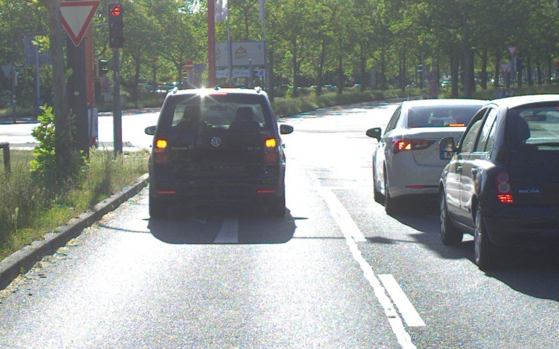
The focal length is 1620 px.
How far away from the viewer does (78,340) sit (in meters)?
10.3

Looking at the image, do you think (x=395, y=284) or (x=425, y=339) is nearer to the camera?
(x=425, y=339)

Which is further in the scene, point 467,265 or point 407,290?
point 467,265

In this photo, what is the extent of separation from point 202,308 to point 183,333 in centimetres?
114

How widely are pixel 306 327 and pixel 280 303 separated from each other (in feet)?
3.84

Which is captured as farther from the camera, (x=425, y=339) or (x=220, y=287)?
(x=220, y=287)

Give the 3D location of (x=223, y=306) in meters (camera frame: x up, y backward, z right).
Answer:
(-0.95, -11.85, -0.41)

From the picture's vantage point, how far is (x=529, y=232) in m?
13.8

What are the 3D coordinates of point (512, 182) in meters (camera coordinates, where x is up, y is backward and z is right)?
(-0.07, -14.01, 2.01)

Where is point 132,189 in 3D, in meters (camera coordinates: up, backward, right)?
(-0.21, -23.39, -2.11)

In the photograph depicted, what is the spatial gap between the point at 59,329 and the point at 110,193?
11759 millimetres

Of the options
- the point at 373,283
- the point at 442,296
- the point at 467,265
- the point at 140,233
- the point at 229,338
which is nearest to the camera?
the point at 229,338

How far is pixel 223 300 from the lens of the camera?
478 inches

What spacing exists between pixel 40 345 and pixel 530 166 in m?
5.64

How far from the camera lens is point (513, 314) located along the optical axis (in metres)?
11.5

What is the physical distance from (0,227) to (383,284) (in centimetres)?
451

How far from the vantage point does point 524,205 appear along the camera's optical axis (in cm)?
1386

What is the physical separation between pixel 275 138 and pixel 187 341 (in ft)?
32.8

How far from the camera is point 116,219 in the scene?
19976mm

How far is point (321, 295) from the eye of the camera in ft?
41.0

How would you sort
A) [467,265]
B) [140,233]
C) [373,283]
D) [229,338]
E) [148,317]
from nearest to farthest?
[229,338] < [148,317] < [373,283] < [467,265] < [140,233]

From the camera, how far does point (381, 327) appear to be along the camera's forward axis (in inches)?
424

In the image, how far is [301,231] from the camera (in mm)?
18421
